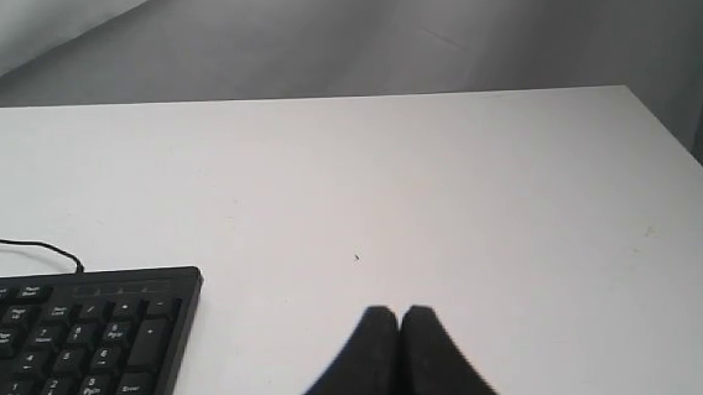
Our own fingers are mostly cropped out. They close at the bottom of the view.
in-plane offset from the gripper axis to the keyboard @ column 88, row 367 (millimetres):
left by 159, then down by 116
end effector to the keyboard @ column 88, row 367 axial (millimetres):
176
